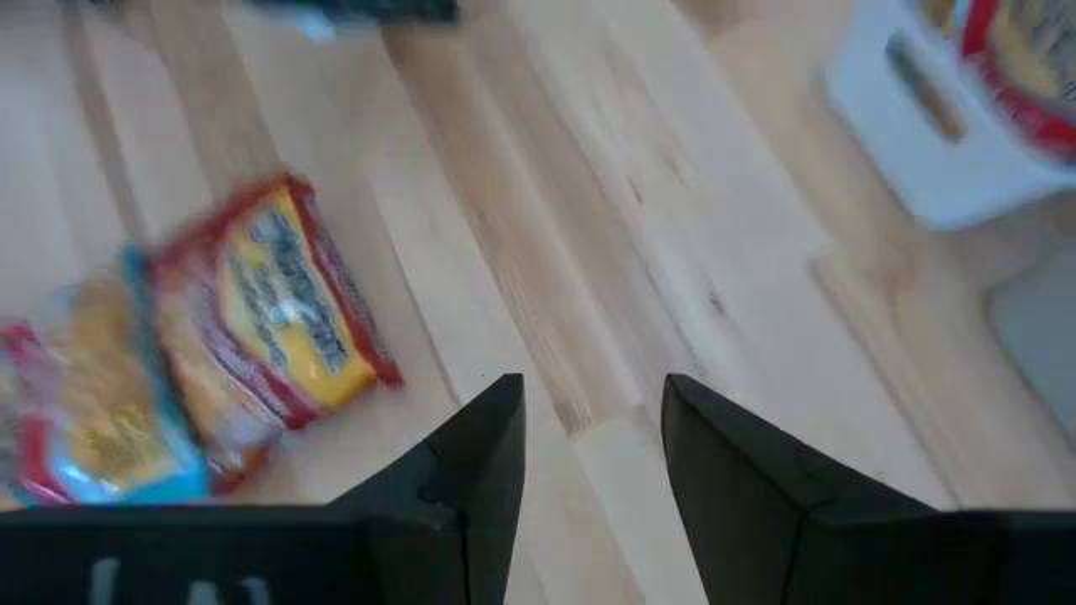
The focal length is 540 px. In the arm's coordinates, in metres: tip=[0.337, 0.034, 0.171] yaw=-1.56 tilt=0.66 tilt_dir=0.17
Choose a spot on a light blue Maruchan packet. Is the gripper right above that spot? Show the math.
Light blue Maruchan packet: pixel (110, 452)
Going straight down, the gripper lands at: (606, 441)
Offset right in the image ≈ -0.224 m
Offset up in the image ≈ -0.009 m
Image right, in the arm's axes = (cos(yaw), sin(yaw)) = (cos(-1.56), sin(-1.56)) = (0.011, -1.000)
Image up, in the arm's axes = (-sin(yaw), cos(yaw)) = (1.000, 0.011)
Move = offset right × image right + offset up × image up = -0.224 × (0.011, -1.000) + (-0.009) × (1.000, 0.011) = (-0.011, 0.224) m
Goal = tip + move = (0.337, 0.034) + (-0.011, 0.224) = (0.326, 0.258) m
Distance to move = √((-0.011)² + 0.224²) = 0.224 m
Lined up (within 0.02 m)? 0.224 ≥ 0.02, so no
